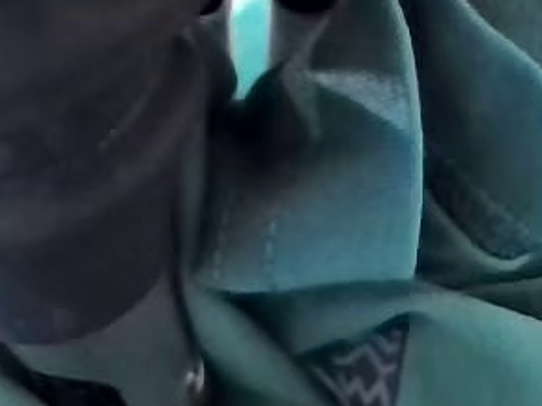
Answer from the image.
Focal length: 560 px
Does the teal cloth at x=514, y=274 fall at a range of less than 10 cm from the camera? yes
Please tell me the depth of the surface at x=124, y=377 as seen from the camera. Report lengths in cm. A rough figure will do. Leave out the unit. 7
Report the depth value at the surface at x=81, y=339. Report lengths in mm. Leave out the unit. 68
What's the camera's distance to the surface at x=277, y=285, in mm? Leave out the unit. 74
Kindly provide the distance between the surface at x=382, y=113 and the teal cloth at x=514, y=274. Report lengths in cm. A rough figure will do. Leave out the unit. 3
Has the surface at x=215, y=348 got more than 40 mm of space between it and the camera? yes
